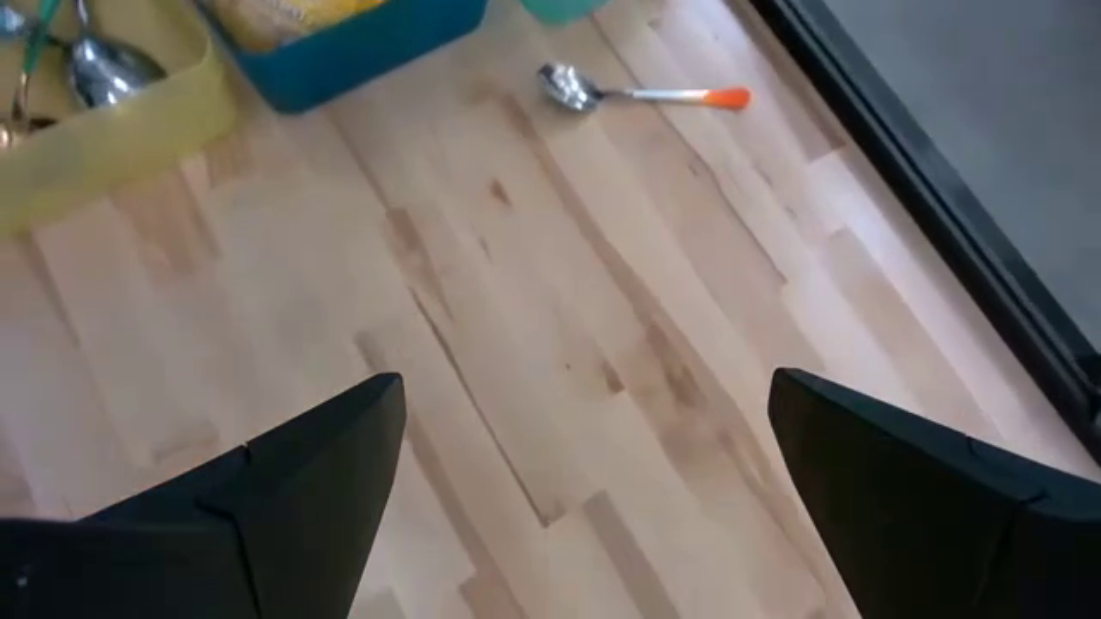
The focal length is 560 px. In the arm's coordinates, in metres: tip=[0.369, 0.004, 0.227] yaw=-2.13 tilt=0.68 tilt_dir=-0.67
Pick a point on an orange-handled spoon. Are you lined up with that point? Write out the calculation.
Orange-handled spoon: at (572, 88)
Spot straight below the gripper: (527, 459)
Offset right in the picture ~ 0.027 m
Offset up in the picture ~ 0.259 m
Picture right, in the arm's axes = (cos(yaw), sin(yaw)) = (cos(-2.13), sin(-2.13)) = (-0.531, -0.848)
Picture up, in the arm's axes = (-sin(yaw), cos(yaw)) = (0.848, -0.531)
Move = offset right * picture right + offset up * picture up = 0.027 * (-0.531, -0.848) + 0.259 * (0.848, -0.531) = (0.205, -0.160) m
New position = tip + move = (0.369, 0.004) + (0.205, -0.160) = (0.574, -0.156) m
Length of the move = sqrt(0.205**2 + (-0.160)**2) = 0.260 m
Lined up (within 0.02 m)? 0.260 >= 0.02, so no
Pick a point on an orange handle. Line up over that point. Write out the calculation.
Orange handle: at (731, 97)
Spot straight below the gripper: (527, 459)
Offset right in the picture ~ 0.154 m
Offset up in the picture ~ 0.274 m
Picture right, in the arm's axes = (cos(yaw), sin(yaw)) = (cos(-2.13), sin(-2.13)) = (-0.531, -0.848)
Picture up, in the arm's axes = (-sin(yaw), cos(yaw)) = (0.848, -0.531)
Move = offset right * picture right + offset up * picture up = 0.154 * (-0.531, -0.848) + 0.274 * (0.848, -0.531) = (0.151, -0.276) m
New position = tip + move = (0.369, 0.004) + (0.151, -0.276) = (0.520, -0.272) m
Length of the move = sqrt(0.151**2 + (-0.276)**2) = 0.315 m
Lined up before moving (within 0.02 m)? 0.315 >= 0.02, so no
